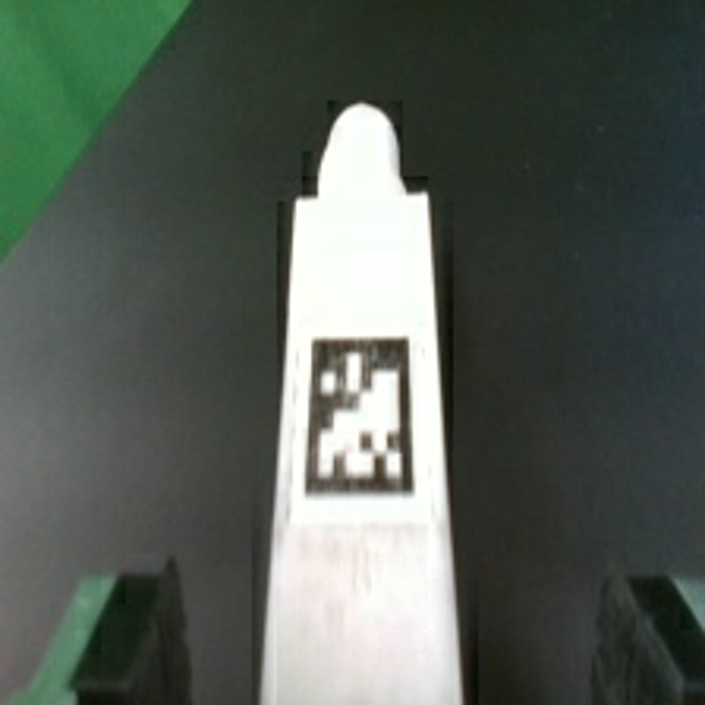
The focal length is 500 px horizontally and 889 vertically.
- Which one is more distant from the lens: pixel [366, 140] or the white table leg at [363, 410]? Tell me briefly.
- Pixel [366, 140] is deeper.
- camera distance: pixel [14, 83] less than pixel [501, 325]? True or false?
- False
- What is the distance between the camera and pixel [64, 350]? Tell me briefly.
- Roughly 0.141 m.
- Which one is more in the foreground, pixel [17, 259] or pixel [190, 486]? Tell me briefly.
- Looks like pixel [190, 486].
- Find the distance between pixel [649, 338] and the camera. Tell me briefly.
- Close to 0.136 m.
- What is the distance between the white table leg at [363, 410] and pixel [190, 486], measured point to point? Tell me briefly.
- approx 0.053 m
